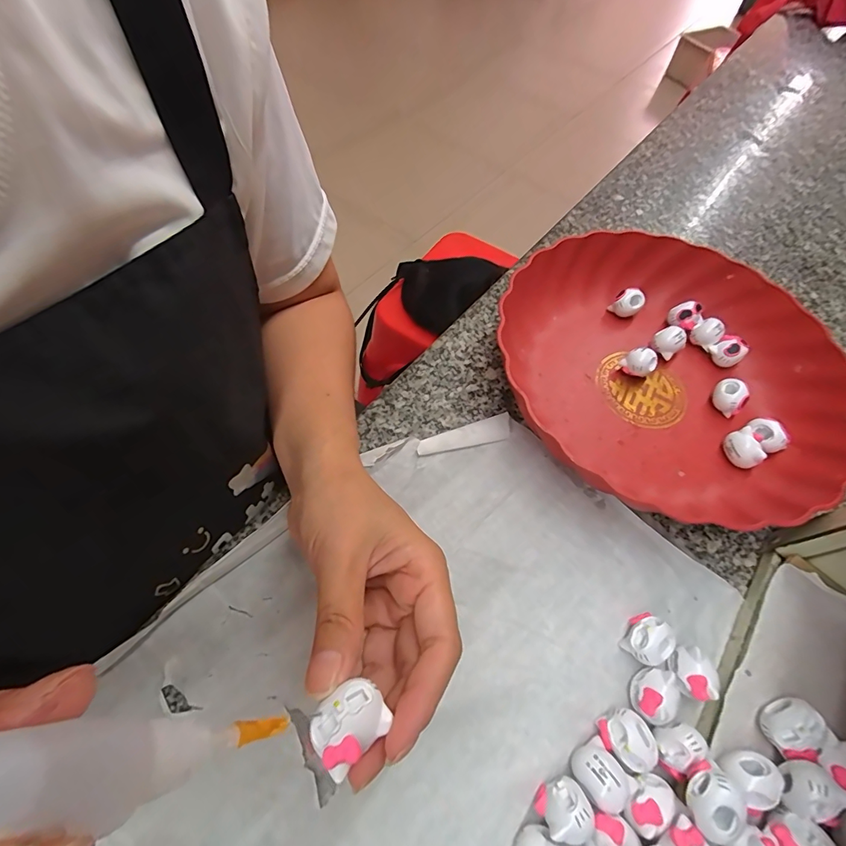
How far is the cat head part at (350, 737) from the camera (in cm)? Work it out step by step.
Endpoints: (379, 691), (318, 757)
True size: about 2.9 cm
Size in pixels = sqrt((379 - 318)^2 + (757 - 691)^2) = 90 px
Focal length: about 430 px
Depth = focal length * true size / size in pixels = 430 * 2.9 / 90 = 13.9 cm
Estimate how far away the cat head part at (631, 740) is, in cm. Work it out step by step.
Endpoints: (611, 711), (649, 773)
True size: about 3.5 cm
Size in pixels = sqrt((649 - 611)^2 + (773 - 711)^2) = 73 px
Depth = focal length * true size / size in pixels = 430 * 3.5 / 73 = 20.6 cm
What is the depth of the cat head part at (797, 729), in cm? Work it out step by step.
Endpoints: (763, 705), (816, 761)
True size: about 3.6 cm
Size in pixels = sqrt((816 - 763)^2 + (761 - 705)^2) = 77 px
Depth = focal length * true size / size in pixels = 430 * 3.6 / 77 = 20.1 cm
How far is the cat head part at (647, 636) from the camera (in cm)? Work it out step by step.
Endpoints: (628, 623), (674, 651)
True size: about 2.9 cm
Size in pixels = sqrt((674 - 628)^2 + (651 - 623)^2) = 54 px
Depth = focal length * true size / size in pixels = 430 * 2.9 / 54 = 23.1 cm
